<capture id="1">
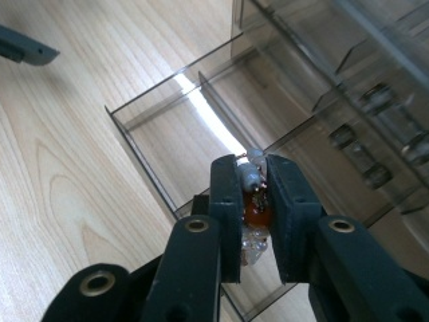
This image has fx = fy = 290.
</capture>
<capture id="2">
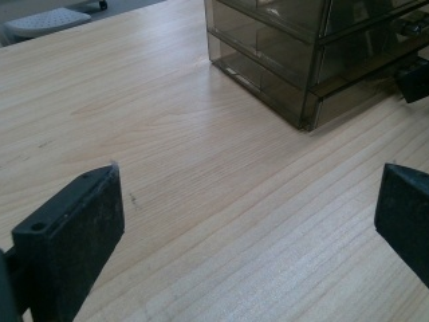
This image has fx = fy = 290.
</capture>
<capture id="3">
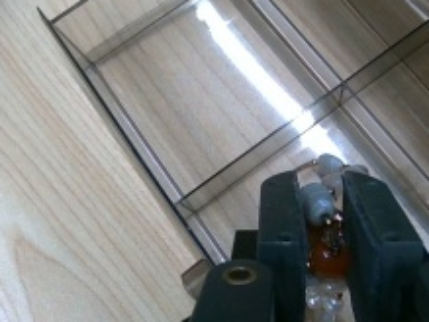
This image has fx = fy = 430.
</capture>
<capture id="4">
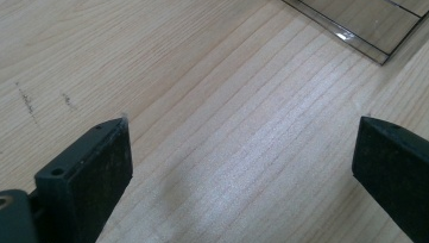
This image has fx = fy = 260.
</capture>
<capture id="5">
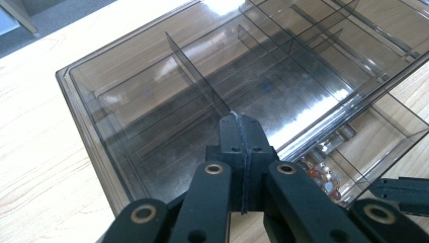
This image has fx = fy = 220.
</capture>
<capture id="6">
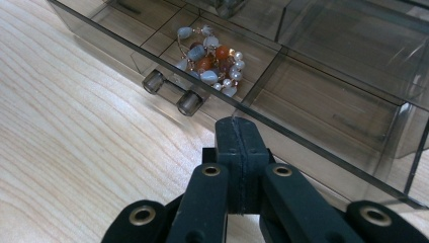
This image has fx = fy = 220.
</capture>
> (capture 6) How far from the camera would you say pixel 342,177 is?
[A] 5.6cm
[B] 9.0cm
B
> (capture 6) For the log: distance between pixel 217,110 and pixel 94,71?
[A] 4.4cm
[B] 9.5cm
B
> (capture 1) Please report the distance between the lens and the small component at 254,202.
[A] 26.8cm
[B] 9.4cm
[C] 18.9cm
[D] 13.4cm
B
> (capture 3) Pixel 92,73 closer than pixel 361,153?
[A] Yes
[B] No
B
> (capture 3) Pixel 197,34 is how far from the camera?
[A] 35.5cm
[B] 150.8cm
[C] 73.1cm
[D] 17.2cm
D
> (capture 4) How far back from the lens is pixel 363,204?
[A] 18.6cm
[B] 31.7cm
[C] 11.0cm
C
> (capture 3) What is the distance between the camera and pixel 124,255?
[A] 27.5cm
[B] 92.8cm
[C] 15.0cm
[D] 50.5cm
C
